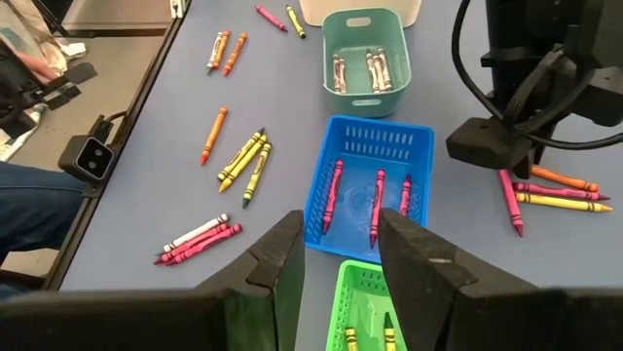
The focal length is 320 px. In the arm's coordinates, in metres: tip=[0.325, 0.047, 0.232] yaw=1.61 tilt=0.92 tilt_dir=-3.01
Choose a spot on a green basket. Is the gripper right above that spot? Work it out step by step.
Green basket: pixel (362, 301)
Spot straight below the gripper: (348, 316)
Error right in the image ~ 0.015 m
Error up in the image ~ 0.015 m
Image right, in the arm's axes = (cos(yaw), sin(yaw)) = (cos(1.61), sin(1.61)) = (-0.039, 0.999)
Image up, in the arm's axes = (-sin(yaw), cos(yaw)) = (-0.999, -0.039)
Move = error right * image right + error up * image up = 0.015 * (-0.039, 0.999) + 0.015 * (-0.999, -0.039) = (-0.016, 0.014) m
Target = tip + move = (0.325, 0.047) + (-0.016, 0.014) = (0.309, 0.061) m
Length of the move = sqrt((-0.016)**2 + 0.014**2) = 0.021 m
Lined up (within 0.02 m)? 0.021 >= 0.02, so no
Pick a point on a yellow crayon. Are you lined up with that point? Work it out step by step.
Yellow crayon: pixel (587, 206)
Spot straight below the gripper: (348, 316)
Error right in the image ~ 0.253 m
Error up in the image ~ 0.102 m
Image right, in the arm's axes = (cos(yaw), sin(yaw)) = (cos(1.61), sin(1.61)) = (-0.039, 0.999)
Image up, in the arm's axes = (-sin(yaw), cos(yaw)) = (-0.999, -0.039)
Move = error right * image right + error up * image up = 0.253 * (-0.039, 0.999) + 0.102 * (-0.999, -0.039) = (-0.112, 0.249) m
Target = tip + move = (0.325, 0.047) + (-0.112, 0.249) = (0.213, 0.296) m
Length of the move = sqrt((-0.112)**2 + 0.249**2) = 0.273 m
Lined up (within 0.02 m)? 0.273 >= 0.02, so no
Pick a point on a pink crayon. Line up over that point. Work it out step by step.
Pink crayon: pixel (513, 203)
Spot straight below the gripper: (348, 316)
Error right in the image ~ 0.181 m
Error up in the image ~ 0.109 m
Image right, in the arm's axes = (cos(yaw), sin(yaw)) = (cos(1.61), sin(1.61)) = (-0.039, 0.999)
Image up, in the arm's axes = (-sin(yaw), cos(yaw)) = (-0.999, -0.039)
Move = error right * image right + error up * image up = 0.181 * (-0.039, 0.999) + 0.109 * (-0.999, -0.039) = (-0.116, 0.177) m
Target = tip + move = (0.325, 0.047) + (-0.116, 0.177) = (0.209, 0.224) m
Length of the move = sqrt((-0.116)**2 + 0.177**2) = 0.212 m
Lined up already (within 0.02 m)? 0.212 >= 0.02, so no
